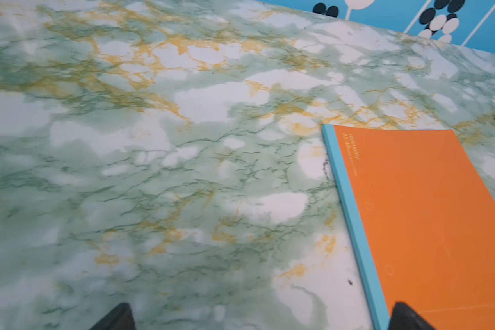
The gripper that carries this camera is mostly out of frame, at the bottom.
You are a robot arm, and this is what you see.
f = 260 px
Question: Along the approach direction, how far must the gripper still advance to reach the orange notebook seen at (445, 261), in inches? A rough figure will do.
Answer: 4 in.

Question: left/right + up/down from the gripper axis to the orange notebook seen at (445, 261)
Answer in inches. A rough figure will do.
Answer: 6 in right; 3 in down.

